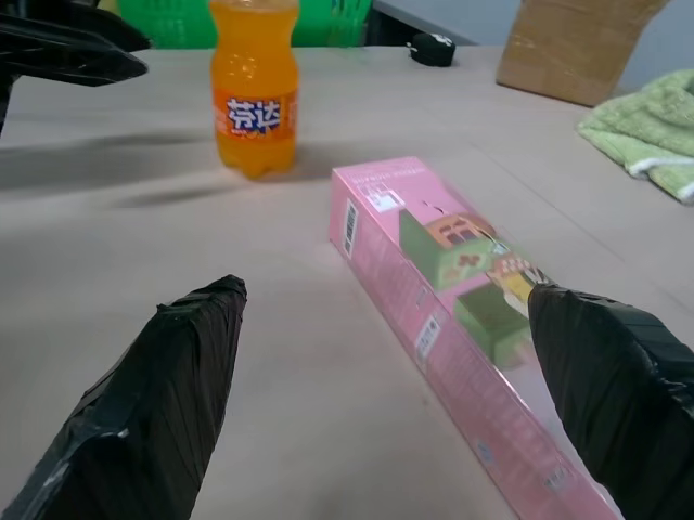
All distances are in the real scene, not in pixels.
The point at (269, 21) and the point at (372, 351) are 21.1cm apart.
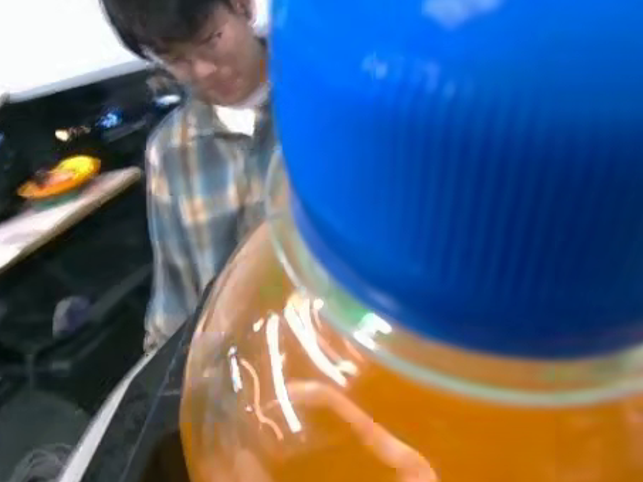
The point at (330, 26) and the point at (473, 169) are 2.5cm apart.
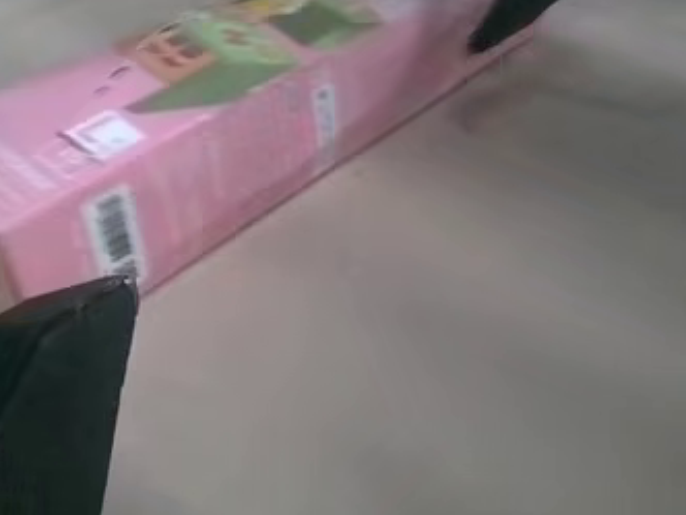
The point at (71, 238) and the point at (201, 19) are 8.5cm apart.
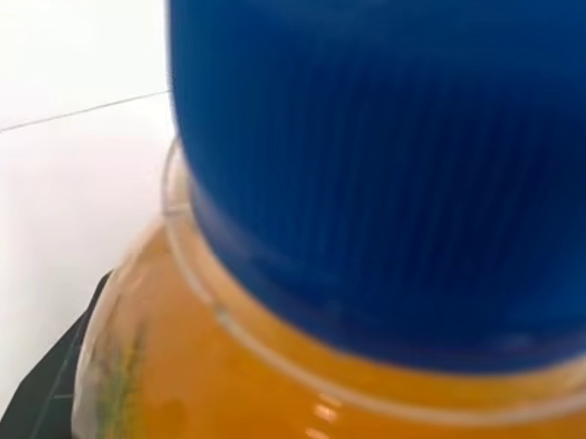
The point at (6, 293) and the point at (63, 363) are 13.7cm apart.
